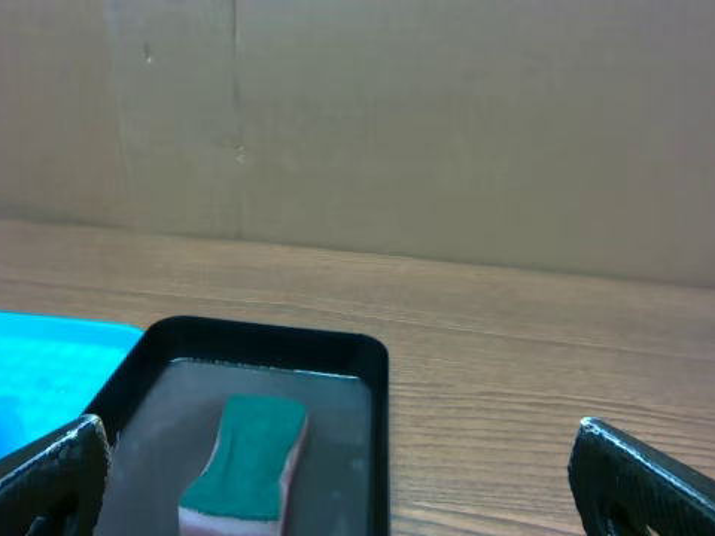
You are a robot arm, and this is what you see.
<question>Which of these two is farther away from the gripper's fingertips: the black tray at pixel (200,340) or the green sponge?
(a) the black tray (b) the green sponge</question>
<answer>(a) the black tray</answer>
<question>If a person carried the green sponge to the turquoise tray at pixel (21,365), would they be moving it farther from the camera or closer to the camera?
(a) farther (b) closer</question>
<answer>(a) farther</answer>
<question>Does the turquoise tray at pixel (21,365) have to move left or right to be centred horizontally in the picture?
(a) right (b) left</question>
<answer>(a) right</answer>
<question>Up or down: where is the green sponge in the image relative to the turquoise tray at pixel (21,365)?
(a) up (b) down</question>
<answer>(b) down</answer>
